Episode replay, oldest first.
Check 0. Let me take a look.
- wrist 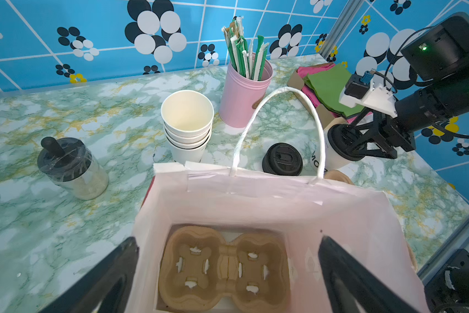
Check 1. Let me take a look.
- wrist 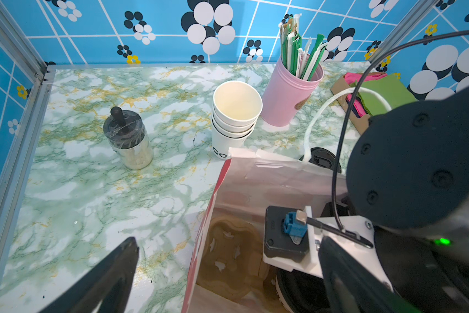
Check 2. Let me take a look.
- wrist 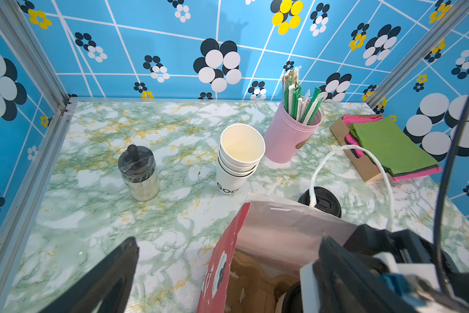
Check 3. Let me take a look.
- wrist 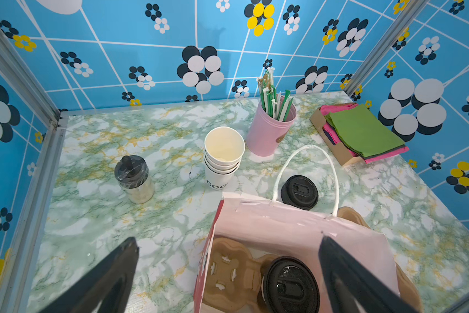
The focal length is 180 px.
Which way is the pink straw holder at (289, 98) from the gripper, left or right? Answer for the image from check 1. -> Right.
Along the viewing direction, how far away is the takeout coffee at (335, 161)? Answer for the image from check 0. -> 42.8 cm.
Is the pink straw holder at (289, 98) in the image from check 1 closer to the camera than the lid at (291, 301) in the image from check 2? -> No.
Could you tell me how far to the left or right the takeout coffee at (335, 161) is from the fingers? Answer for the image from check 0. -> 25.3 cm right.
